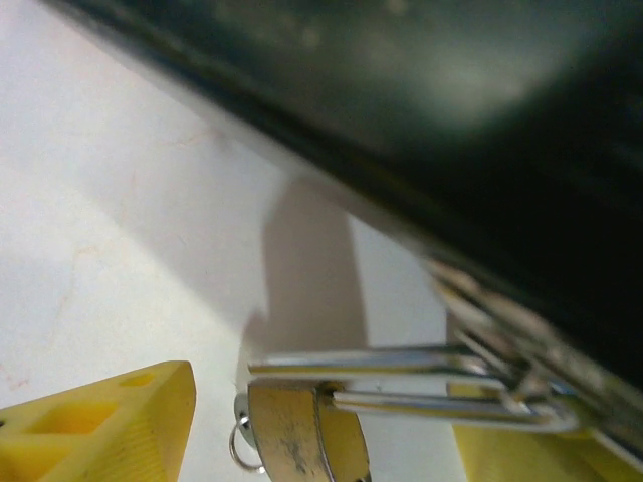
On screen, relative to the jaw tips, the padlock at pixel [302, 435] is lower.
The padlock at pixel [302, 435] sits 13 mm from the gripper's fingertips.
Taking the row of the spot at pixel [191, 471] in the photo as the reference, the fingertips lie above it.
